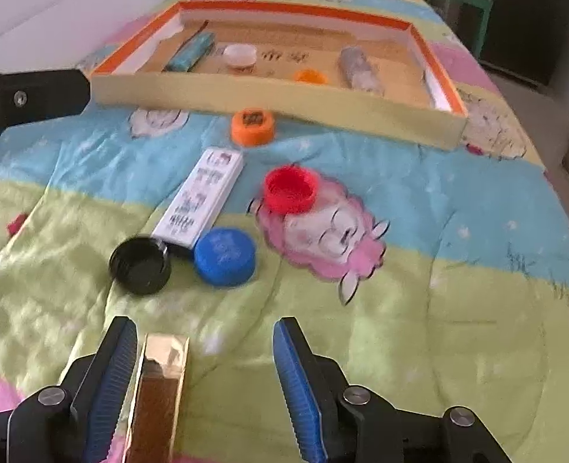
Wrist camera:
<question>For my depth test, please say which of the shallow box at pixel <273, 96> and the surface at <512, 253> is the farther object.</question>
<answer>the shallow box at pixel <273, 96></answer>
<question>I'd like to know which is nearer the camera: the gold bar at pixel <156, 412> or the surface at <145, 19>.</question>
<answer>the gold bar at pixel <156, 412></answer>
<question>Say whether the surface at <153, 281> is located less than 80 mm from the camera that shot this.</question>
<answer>no</answer>
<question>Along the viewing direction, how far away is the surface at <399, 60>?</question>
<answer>35.3 cm</answer>
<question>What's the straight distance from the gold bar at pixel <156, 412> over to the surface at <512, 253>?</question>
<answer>22.0 cm</answer>
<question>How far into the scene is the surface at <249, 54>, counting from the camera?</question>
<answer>31.2 cm</answer>
